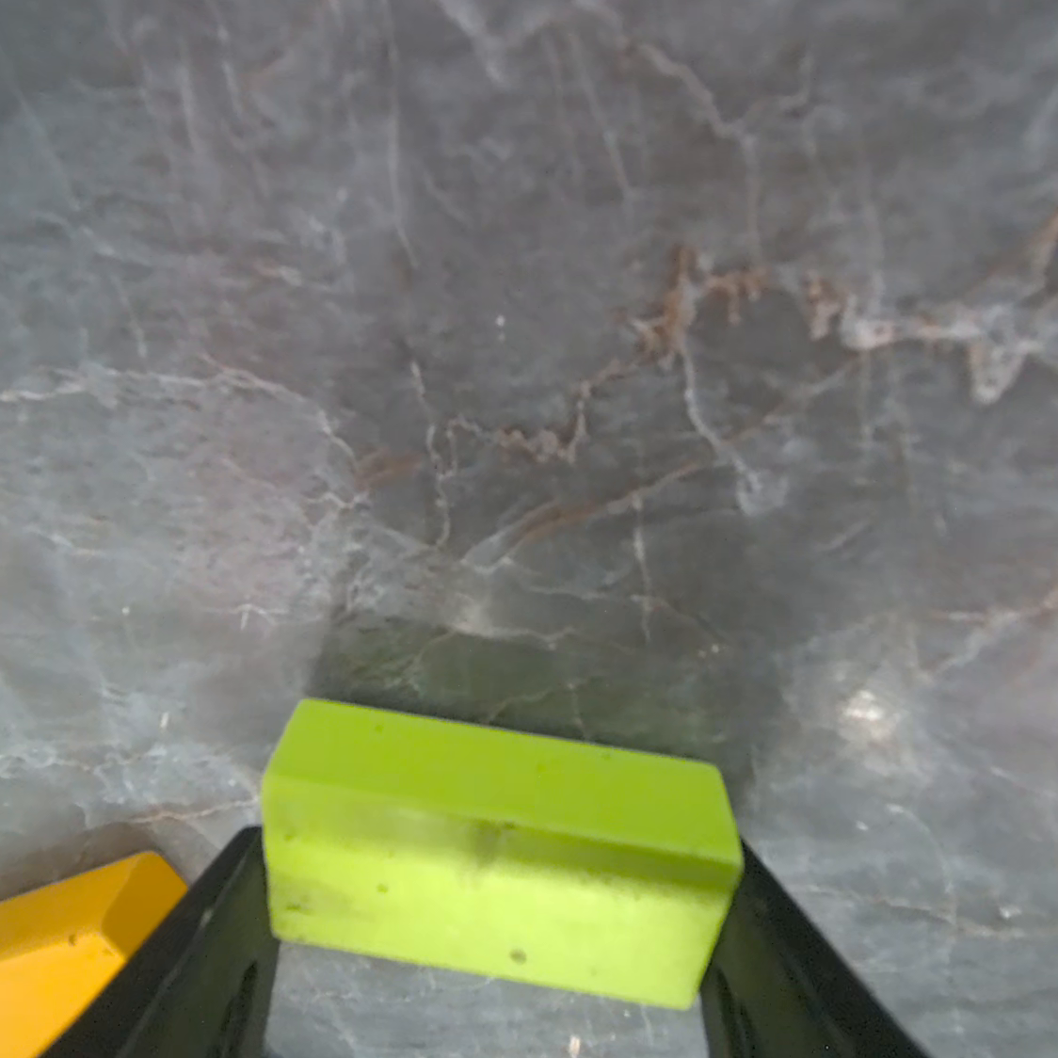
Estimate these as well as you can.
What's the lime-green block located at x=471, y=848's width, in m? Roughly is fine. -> 0.03 metres wide.
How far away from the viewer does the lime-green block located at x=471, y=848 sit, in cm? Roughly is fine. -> Depth: 8 centimetres.
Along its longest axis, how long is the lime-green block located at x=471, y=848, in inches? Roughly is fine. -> Somewhere around 2 inches.
